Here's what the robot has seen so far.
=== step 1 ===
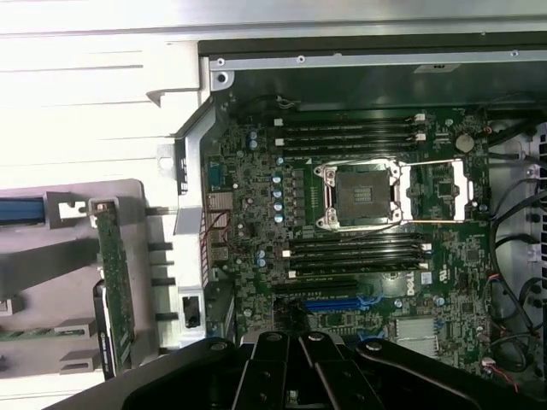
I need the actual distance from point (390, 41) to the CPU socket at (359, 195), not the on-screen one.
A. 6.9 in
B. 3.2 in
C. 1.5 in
A. 6.9 in

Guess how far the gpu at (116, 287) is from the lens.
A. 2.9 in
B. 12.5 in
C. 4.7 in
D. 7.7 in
B. 12.5 in

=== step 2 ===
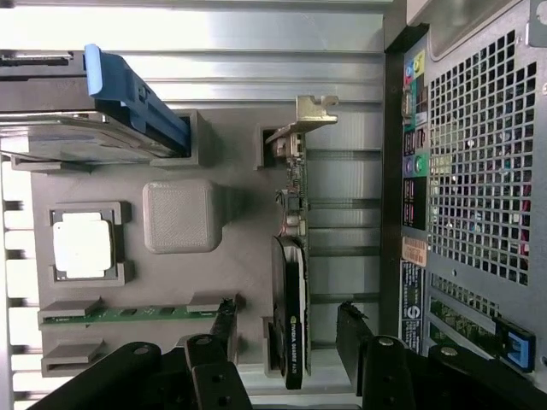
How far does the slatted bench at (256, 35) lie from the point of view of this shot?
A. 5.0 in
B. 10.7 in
B. 10.7 in

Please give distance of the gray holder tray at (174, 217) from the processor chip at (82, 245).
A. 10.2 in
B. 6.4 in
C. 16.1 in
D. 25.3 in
B. 6.4 in

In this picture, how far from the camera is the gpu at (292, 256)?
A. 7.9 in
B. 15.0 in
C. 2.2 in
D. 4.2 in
A. 7.9 in

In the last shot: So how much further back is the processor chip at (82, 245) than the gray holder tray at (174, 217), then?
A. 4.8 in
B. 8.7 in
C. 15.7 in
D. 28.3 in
A. 4.8 in

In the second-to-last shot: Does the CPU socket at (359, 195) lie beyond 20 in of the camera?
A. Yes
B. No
B. No

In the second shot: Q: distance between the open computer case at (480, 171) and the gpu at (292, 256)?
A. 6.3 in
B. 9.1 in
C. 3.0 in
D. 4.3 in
D. 4.3 in

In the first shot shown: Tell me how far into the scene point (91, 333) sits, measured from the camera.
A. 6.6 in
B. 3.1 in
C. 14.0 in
C. 14.0 in

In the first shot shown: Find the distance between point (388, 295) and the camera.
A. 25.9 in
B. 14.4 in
B. 14.4 in

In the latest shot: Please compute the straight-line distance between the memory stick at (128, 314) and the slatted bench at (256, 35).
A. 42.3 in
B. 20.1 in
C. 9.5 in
C. 9.5 in

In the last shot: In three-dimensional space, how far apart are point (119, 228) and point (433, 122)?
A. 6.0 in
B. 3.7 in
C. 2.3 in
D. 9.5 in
D. 9.5 in

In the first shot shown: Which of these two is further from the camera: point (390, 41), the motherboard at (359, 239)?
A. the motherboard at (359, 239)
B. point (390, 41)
A. the motherboard at (359, 239)

